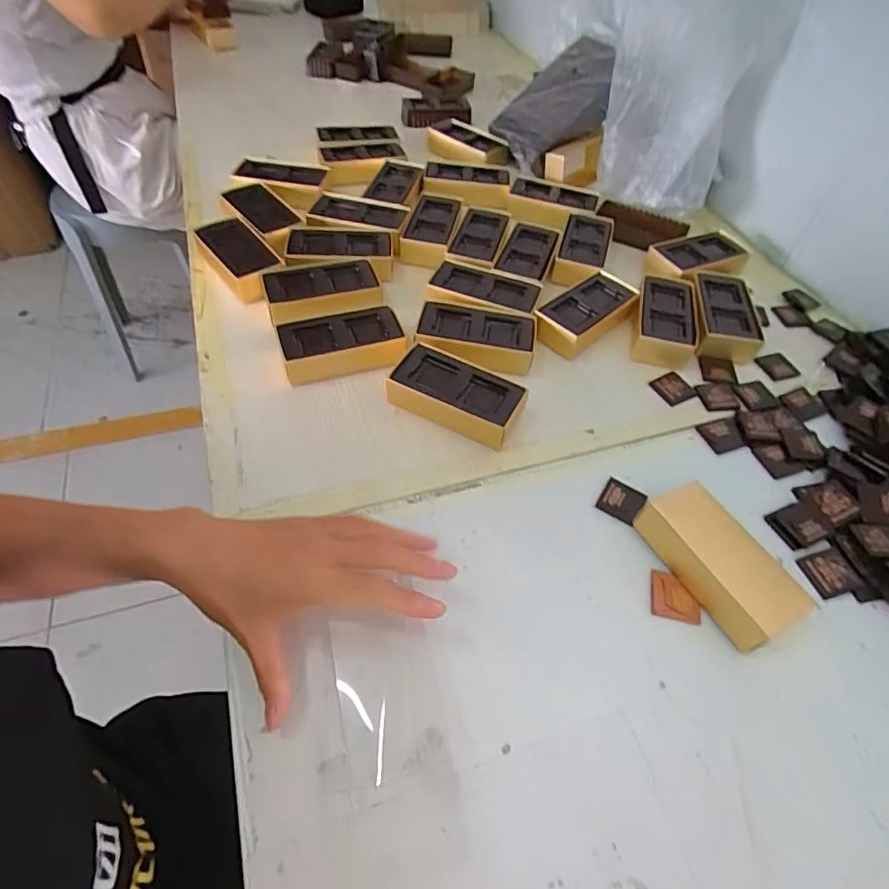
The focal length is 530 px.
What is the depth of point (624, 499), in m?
0.42
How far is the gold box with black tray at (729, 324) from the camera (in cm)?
56.4
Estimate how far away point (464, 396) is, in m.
0.45
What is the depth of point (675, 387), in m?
0.51
